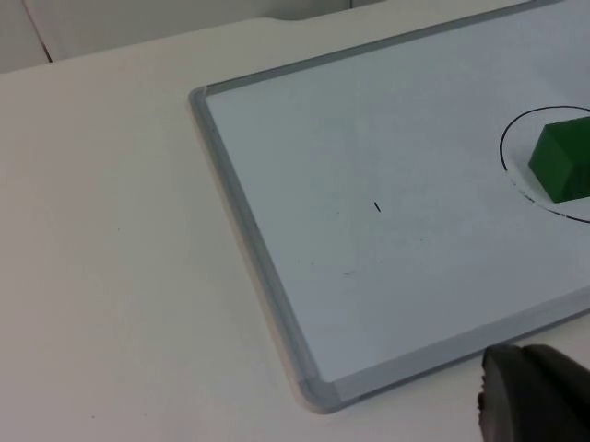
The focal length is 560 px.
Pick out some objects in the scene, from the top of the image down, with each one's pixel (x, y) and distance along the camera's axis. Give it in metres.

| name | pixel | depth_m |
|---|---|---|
| green block | [560, 160] | 0.483 |
| whiteboard | [396, 226] | 0.497 |

